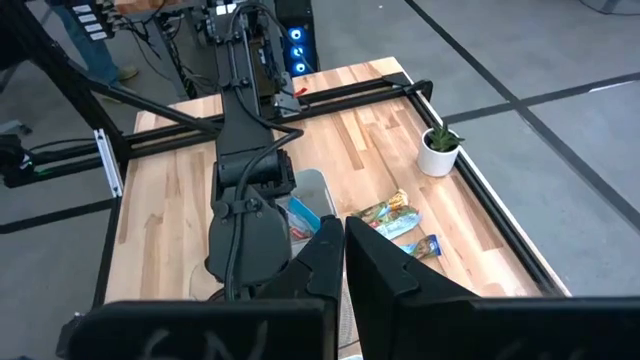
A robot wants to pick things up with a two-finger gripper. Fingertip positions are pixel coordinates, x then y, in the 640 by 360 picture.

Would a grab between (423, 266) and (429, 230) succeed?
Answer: Yes

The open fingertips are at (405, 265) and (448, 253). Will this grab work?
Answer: No

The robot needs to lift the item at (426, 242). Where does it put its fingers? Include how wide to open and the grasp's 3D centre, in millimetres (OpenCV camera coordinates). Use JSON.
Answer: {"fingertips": [[419, 237], [433, 261]], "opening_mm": 50, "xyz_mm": [193, 127, 579]}

